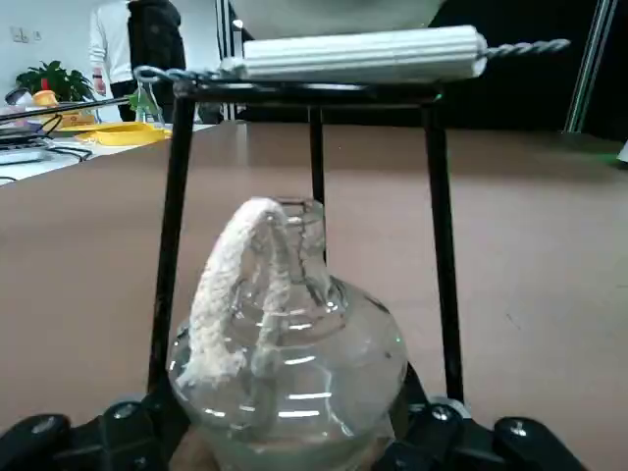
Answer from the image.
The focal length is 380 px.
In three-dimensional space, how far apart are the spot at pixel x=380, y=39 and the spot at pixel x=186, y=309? 18.9 cm
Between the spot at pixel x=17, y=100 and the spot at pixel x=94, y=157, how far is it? 38.8 cm
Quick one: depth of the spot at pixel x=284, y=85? 9.0 cm
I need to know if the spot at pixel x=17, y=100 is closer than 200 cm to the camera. yes
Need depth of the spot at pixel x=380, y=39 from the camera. 8.7 cm
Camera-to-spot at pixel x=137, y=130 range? 93.6 cm
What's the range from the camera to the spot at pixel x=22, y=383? 16.9 cm
